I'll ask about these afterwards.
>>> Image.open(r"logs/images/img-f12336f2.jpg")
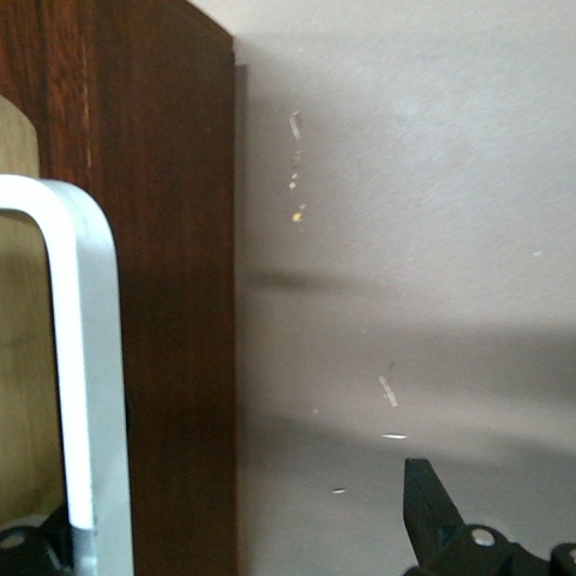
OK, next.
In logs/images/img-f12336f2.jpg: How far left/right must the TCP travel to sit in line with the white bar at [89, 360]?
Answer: left: 0.038 metres
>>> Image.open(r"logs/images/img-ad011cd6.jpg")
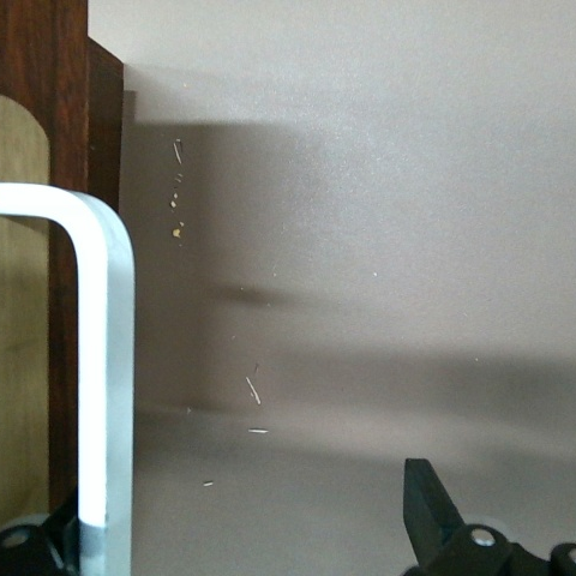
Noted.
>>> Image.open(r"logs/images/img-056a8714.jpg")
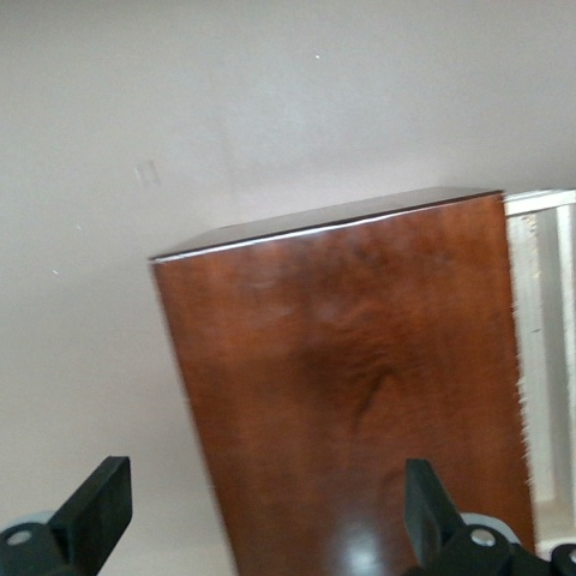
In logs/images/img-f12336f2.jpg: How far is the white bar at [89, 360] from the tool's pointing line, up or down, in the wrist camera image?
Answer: up: 0.051 metres
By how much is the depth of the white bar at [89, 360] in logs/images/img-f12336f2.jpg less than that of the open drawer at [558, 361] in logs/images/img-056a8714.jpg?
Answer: 0.291 metres
